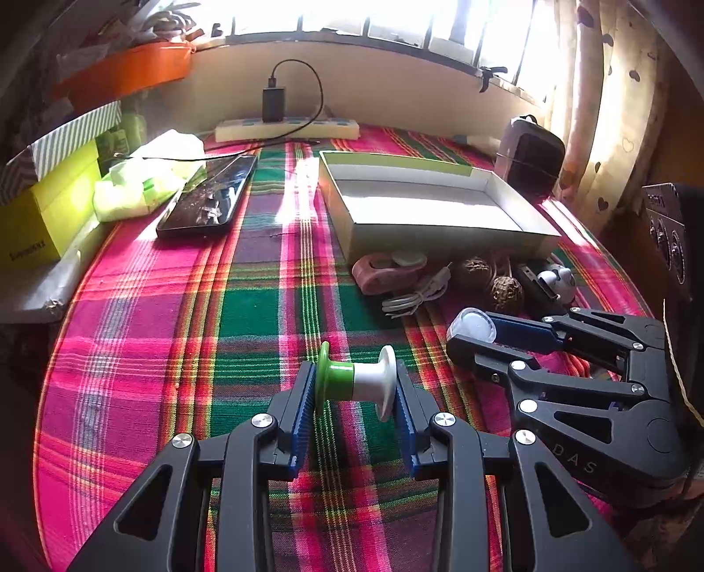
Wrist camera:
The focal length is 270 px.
The phone @ (207, 203) has a depth from the camera of 214 millimetres.
For the power strip @ (286, 128) versus the green-white bag @ (145, 181), closer to the camera is the green-white bag.
Looking through the camera, the spot at pixel (221, 346) is about 139 millimetres away.
